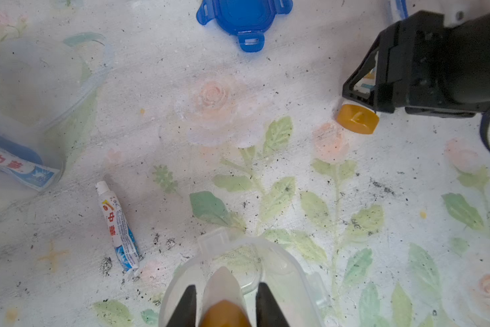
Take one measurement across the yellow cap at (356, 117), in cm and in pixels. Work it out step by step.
Actual span ≈ 4.5 cm
Edges: (339, 111), (376, 126)
Span in pixels = √((376 - 339)² + (126 - 111)²) = 40 px
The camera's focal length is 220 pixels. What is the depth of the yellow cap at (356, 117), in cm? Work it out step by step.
Depth = focal length × actual span / span in pixels = 220 × 4.5 / 40 = 24.8 cm
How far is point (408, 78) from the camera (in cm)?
17.2
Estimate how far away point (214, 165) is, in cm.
26.4
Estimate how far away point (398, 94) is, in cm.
18.2
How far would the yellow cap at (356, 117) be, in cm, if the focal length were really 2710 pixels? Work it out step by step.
Depth = focal length × actual span / span in pixels = 2710 × 4.5 / 40 = 304.9 cm
